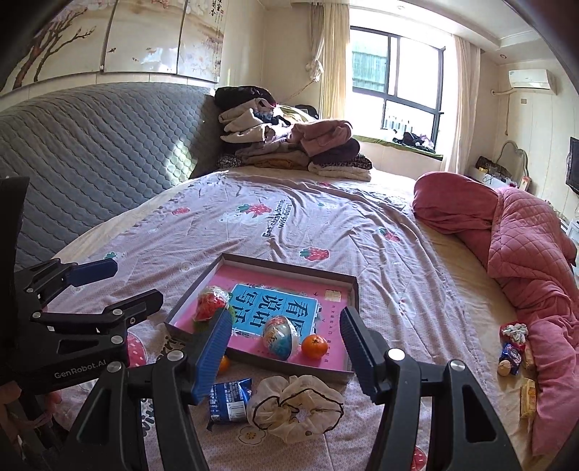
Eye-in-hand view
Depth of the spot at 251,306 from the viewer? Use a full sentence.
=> Relative to the camera, the spot at 251,306 sits at a depth of 1.3 ft.
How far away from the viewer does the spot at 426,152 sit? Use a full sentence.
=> The camera sees the spot at 426,152 at a depth of 7.4 ft.
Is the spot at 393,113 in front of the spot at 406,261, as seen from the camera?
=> no
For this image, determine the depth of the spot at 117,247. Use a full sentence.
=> The depth at the spot at 117,247 is 1.6 ft.
